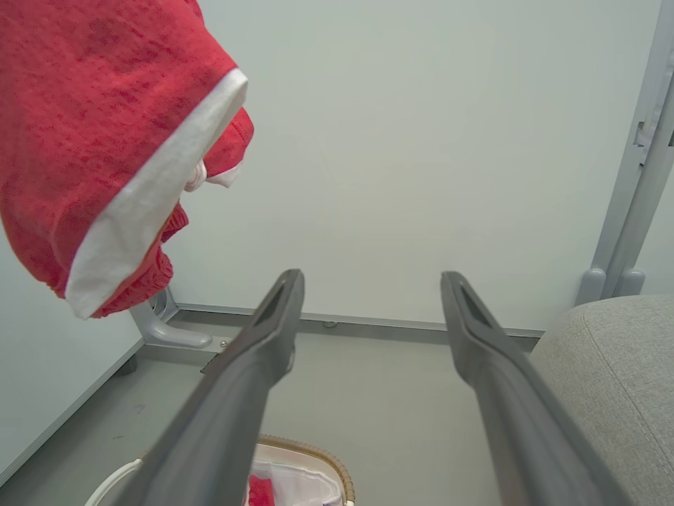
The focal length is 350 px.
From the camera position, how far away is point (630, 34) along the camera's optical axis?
1.471 ft

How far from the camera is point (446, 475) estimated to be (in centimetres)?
53.6

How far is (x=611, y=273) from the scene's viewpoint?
0.605 metres

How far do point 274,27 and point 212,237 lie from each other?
43.8 cm

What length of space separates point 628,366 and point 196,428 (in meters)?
0.380

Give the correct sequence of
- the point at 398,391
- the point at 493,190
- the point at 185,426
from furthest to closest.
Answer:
the point at 398,391 → the point at 493,190 → the point at 185,426

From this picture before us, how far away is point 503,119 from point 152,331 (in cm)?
81.0

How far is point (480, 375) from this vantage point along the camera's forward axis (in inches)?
3.01

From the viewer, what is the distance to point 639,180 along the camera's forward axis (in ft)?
1.744

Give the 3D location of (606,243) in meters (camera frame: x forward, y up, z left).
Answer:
(0.586, 0.017, -0.492)

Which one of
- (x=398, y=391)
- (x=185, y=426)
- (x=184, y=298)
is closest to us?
(x=185, y=426)

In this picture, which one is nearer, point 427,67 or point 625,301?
point 625,301

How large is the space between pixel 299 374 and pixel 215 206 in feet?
1.320

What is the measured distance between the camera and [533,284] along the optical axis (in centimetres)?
65.3

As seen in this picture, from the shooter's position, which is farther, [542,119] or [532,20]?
[542,119]

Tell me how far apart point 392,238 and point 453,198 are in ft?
0.459

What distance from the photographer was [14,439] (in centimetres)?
54.0

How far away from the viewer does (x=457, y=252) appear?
0.662 meters

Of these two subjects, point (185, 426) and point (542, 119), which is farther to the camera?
point (542, 119)

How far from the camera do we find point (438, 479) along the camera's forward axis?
1.747 feet

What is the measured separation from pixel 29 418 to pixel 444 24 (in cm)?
89.9

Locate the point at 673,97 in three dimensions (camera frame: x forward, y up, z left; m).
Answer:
(0.470, 0.238, -0.514)

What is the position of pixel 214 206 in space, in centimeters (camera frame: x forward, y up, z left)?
(74.6, 9.8, 25.8)
